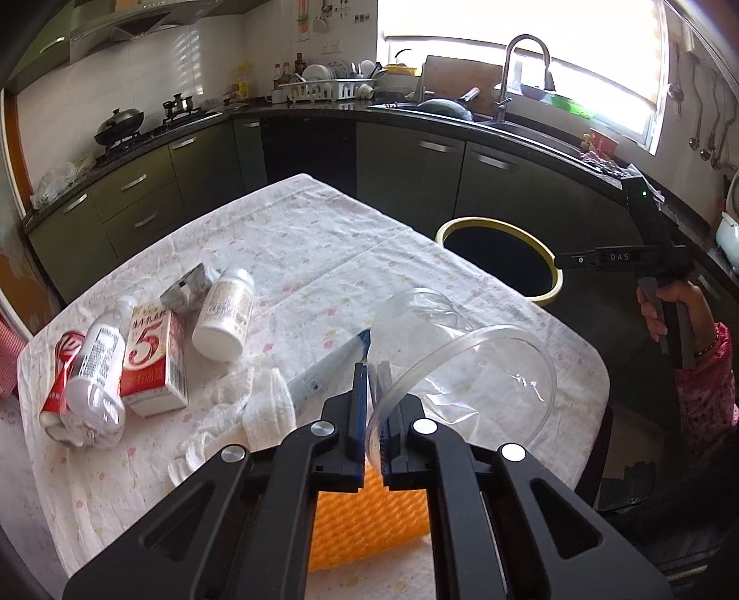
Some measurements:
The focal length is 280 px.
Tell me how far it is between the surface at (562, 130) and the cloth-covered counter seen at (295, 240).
1230 millimetres
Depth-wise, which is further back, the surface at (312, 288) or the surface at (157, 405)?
the surface at (312, 288)
